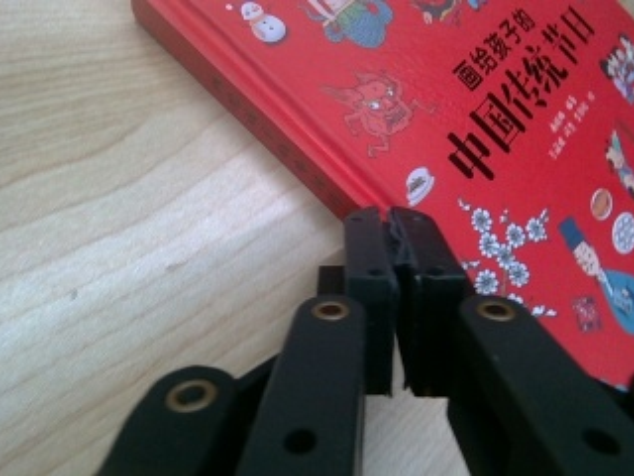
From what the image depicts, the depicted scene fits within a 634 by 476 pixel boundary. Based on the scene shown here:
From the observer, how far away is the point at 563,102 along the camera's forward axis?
0.14 meters

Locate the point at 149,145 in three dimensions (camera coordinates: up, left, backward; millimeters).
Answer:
(22, 40, -105)

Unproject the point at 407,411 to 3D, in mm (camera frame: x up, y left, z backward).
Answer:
(-43, -22, -104)

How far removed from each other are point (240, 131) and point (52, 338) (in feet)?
0.21

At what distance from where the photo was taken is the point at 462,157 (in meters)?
0.11

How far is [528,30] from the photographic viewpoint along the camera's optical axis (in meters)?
0.15

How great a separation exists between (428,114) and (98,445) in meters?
0.11

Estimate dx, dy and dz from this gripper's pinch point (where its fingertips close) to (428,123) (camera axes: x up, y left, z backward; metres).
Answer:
(0.032, -0.013, -0.002)

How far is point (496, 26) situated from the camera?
5.68 inches

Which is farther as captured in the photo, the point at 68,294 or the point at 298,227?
the point at 298,227

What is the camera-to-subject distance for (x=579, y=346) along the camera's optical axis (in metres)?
0.10

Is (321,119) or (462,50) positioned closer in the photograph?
(321,119)

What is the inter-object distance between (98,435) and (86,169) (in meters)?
0.06

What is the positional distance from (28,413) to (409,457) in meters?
0.08

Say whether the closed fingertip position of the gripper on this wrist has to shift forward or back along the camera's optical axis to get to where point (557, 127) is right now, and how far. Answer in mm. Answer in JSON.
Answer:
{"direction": "forward", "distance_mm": 25}

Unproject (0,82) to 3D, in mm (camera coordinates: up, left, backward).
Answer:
(35, 70, -99)

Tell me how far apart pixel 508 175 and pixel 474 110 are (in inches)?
0.87

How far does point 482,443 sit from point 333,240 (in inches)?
2.29

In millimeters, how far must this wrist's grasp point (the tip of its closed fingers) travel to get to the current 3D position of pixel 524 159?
52

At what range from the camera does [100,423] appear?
3.33 inches

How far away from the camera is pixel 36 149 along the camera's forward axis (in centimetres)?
9.7

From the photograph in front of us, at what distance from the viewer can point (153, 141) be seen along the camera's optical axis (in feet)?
0.35

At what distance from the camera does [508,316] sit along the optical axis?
67mm

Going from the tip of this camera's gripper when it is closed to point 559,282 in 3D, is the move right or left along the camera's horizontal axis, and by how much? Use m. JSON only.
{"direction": "right", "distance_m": 0.046}

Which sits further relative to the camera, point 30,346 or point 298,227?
point 298,227

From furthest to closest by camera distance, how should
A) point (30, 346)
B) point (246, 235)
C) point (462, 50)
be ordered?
1. point (462, 50)
2. point (246, 235)
3. point (30, 346)

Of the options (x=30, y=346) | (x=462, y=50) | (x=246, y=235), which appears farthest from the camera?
(x=462, y=50)
